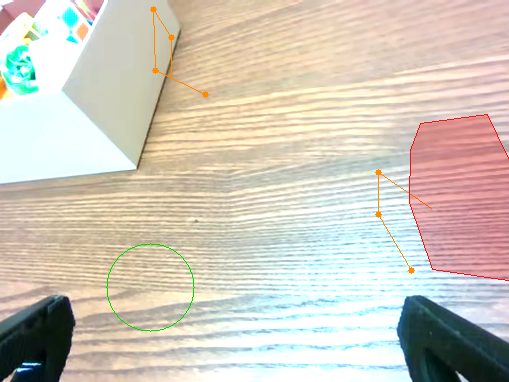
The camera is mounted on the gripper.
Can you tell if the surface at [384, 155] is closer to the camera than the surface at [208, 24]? yes
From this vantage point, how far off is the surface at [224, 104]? 292 millimetres
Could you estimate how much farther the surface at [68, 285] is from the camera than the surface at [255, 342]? 53 millimetres
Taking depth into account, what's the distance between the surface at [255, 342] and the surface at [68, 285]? 146 millimetres
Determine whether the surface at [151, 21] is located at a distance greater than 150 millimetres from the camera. yes
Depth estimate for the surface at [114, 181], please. 282 millimetres
